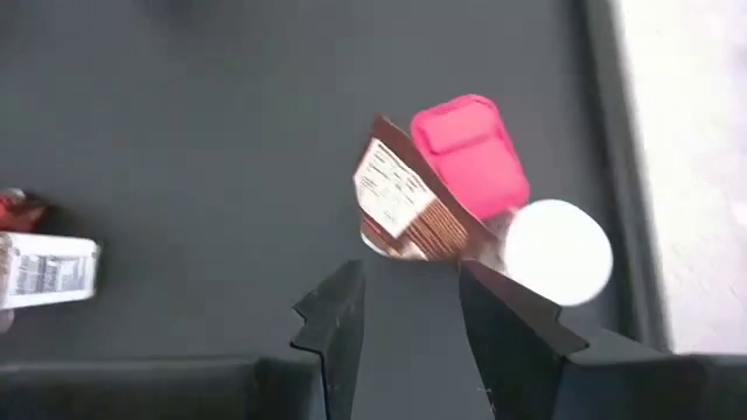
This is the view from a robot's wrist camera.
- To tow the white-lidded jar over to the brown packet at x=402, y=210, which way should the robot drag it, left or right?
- Left
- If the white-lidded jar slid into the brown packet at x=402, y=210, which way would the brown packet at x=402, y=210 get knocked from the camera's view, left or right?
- Left
